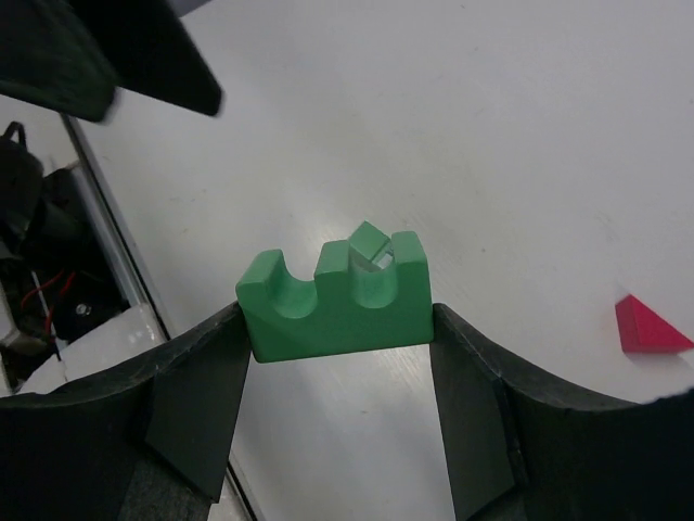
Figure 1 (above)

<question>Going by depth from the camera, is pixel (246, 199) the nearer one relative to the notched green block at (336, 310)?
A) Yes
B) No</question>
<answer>B</answer>
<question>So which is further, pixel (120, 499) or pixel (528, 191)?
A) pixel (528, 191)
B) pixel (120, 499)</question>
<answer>A</answer>
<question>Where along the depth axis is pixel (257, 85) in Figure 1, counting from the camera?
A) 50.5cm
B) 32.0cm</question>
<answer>A</answer>
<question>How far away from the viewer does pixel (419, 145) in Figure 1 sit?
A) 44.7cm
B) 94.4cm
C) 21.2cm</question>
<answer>A</answer>
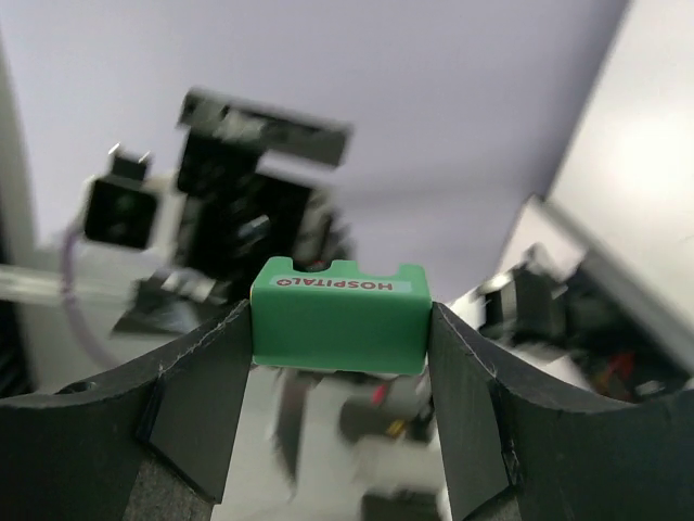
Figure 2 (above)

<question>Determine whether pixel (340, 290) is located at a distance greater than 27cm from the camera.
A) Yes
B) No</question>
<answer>B</answer>
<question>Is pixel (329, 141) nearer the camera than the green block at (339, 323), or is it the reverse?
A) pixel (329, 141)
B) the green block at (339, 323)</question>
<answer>B</answer>
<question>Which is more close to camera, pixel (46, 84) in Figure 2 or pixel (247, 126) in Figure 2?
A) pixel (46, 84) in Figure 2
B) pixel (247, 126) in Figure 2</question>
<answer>B</answer>
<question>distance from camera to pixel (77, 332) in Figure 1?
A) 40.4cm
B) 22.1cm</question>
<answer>A</answer>
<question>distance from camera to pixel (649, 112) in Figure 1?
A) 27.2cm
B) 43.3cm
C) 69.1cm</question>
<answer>B</answer>
